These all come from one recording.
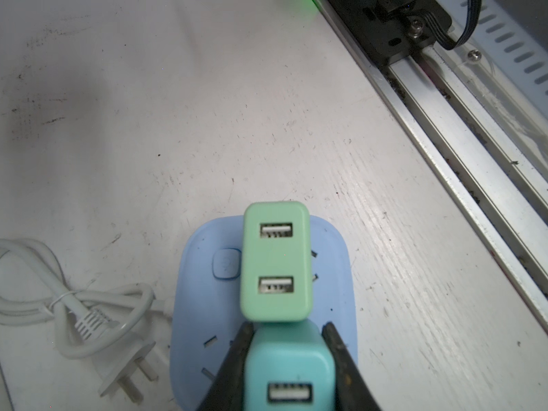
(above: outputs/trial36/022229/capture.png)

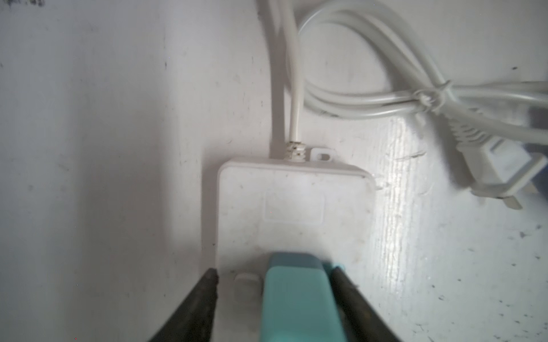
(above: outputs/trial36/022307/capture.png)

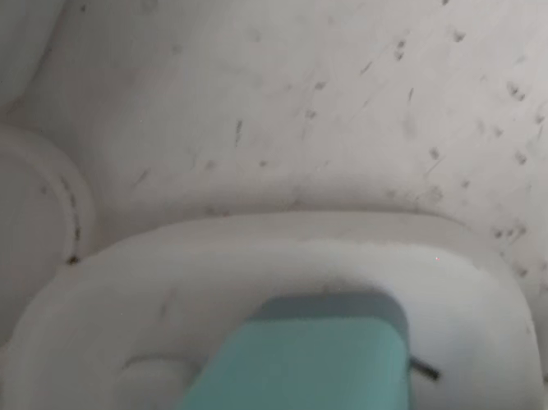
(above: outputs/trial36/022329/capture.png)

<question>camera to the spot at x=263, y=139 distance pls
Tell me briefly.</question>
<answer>Looks like 13.0 centimetres.</answer>
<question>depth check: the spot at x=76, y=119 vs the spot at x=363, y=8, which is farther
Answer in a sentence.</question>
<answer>The farther one is the spot at x=76, y=119.</answer>
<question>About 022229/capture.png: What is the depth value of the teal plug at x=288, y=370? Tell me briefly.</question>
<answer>Around 6.7 centimetres.</answer>
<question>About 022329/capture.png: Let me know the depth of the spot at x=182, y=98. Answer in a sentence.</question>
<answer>It's roughly 13.5 centimetres from the lens.</answer>
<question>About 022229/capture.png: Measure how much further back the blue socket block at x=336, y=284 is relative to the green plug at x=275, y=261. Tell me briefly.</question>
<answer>3.8 centimetres behind.</answer>
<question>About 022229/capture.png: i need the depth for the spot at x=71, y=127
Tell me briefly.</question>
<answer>Approximately 21.1 centimetres.</answer>
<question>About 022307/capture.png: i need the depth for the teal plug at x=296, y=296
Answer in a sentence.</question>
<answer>The depth is 7.0 centimetres.</answer>
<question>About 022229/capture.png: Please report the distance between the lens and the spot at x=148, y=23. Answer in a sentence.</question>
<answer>Its depth is about 23.3 centimetres.</answer>
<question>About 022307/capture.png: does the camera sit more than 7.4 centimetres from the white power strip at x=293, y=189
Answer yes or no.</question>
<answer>Yes</answer>
